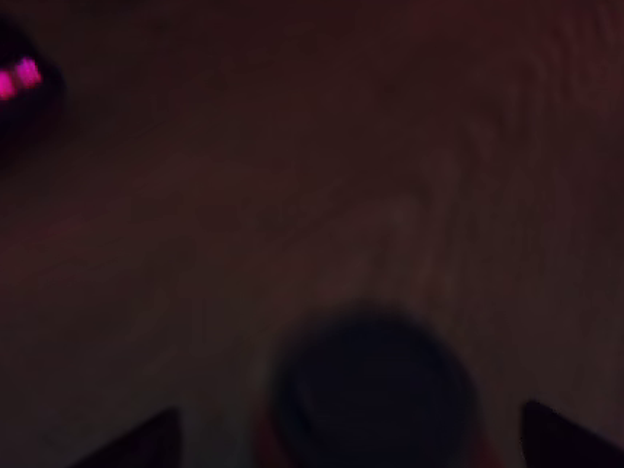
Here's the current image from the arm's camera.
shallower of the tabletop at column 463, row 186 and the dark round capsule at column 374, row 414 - The dark round capsule
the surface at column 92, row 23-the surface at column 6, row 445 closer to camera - The surface at column 6, row 445
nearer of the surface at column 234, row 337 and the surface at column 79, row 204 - The surface at column 234, row 337
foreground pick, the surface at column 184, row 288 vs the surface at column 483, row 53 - The surface at column 184, row 288
